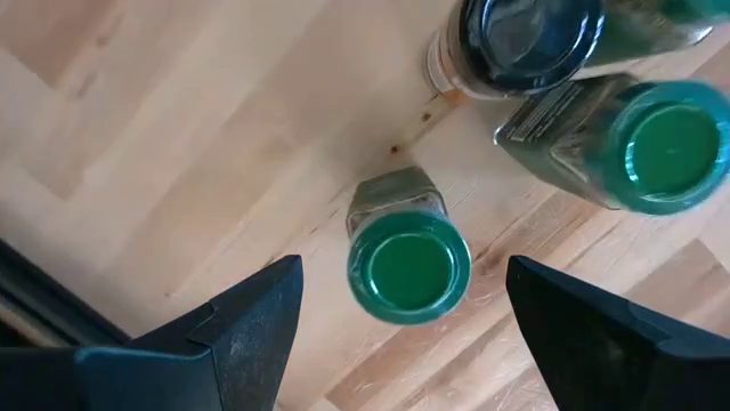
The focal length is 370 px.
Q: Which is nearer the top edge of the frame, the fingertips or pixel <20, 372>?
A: The fingertips.
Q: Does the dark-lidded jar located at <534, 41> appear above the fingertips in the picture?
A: Yes.
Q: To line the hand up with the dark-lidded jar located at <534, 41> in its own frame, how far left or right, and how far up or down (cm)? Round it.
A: Right by 4 centimetres / up by 6 centimetres.
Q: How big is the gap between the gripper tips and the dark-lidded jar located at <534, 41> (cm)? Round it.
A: 8 centimetres.
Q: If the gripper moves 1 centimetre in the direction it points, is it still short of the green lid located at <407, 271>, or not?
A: Yes.
